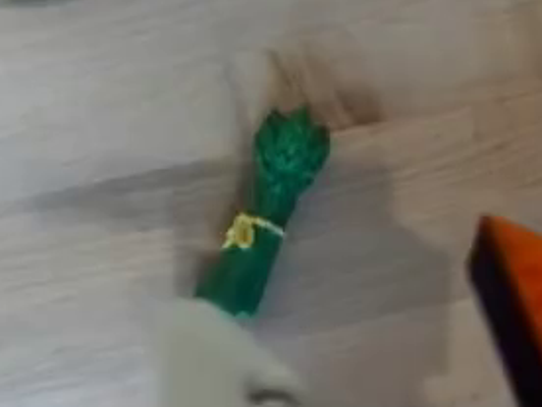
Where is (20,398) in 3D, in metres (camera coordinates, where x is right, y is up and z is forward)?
(-0.118, -0.091, 0.329)

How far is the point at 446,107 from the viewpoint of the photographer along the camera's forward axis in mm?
354

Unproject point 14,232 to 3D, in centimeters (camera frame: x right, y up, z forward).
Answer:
(-12.1, -1.4, 33.1)

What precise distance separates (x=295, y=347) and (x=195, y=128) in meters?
0.115

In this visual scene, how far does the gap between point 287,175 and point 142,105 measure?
0.260 ft

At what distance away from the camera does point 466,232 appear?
353mm

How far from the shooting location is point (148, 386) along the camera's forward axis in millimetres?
335

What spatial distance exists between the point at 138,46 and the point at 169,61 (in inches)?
0.66

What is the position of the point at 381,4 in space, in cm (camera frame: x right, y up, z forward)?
(5.3, 9.6, 35.2)

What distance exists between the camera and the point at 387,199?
35.0cm

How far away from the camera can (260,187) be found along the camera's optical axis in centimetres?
32.5

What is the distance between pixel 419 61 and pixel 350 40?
3.5cm

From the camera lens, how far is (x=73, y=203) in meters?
0.334

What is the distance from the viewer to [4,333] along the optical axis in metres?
0.329

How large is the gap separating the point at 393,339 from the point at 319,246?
0.188 feet

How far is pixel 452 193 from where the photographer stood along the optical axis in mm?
353

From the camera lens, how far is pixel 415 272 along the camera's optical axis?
350 mm
